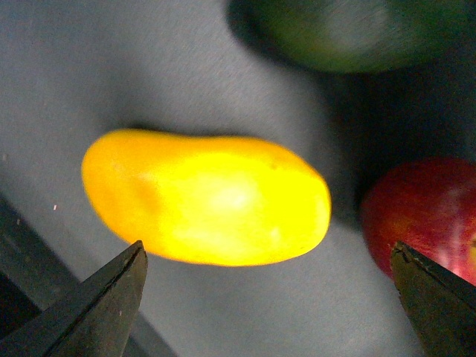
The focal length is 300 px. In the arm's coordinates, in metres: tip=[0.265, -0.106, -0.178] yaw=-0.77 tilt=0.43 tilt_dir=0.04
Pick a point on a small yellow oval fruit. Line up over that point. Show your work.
Small yellow oval fruit: pixel (232, 201)
Spot straight below the gripper: (238, 222)
Error right in the image ≈ -0.002 m
Error up in the image ≈ 0.009 m
Image right, in the arm's axes = (cos(yaw), sin(yaw)) = (cos(-0.77), sin(-0.77)) = (0.718, -0.696)
Image up, in the arm's axes = (-sin(yaw), cos(yaw)) = (0.696, 0.718)
Move = error right · image right + error up · image up = -0.002 · (0.718, -0.696) + 0.009 · (0.696, 0.718) = (0.005, 0.008) m
New position = tip + move = (0.265, -0.106) + (0.005, 0.008) = (0.270, -0.098) m
Length of the move = √(0.005² + 0.008²) = 0.009 m
Lined up before moving (within 0.02 m)? 0.009 < 0.02, so yes
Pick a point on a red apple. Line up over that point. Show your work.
Red apple: pixel (420, 206)
Spot straight below the gripper: (238, 222)
Error right in the image ≈ 0.088 m
Error up in the image ≈ 0.004 m
Image right, in the arm's axes = (cos(yaw), sin(yaw)) = (cos(-0.77), sin(-0.77)) = (0.718, -0.696)
Image up, in the arm's axes = (-sin(yaw), cos(yaw)) = (0.696, 0.718)
Move = error right · image right + error up · image up = 0.088 · (0.718, -0.696) + 0.004 · (0.696, 0.718) = (0.066, -0.058) m
New position = tip + move = (0.265, -0.106) + (0.066, -0.058) = (0.331, -0.164) m
Length of the move = √(0.066² + (-0.058)²) = 0.088 m
Lined up before moving (within 0.02 m)? 0.088 ≥ 0.02, so no
